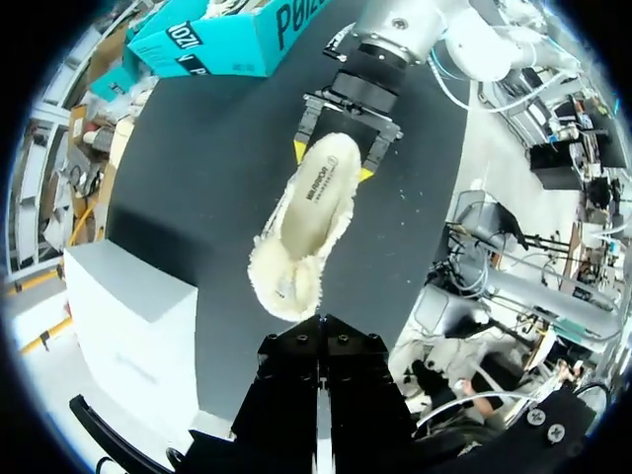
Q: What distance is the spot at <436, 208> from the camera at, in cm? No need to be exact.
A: 34 cm
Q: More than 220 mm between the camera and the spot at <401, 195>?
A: Yes
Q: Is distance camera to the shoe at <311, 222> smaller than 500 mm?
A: Yes
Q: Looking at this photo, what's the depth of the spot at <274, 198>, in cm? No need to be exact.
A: 31 cm
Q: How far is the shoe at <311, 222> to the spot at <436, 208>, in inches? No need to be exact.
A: 9 in
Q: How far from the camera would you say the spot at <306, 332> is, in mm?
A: 90 mm
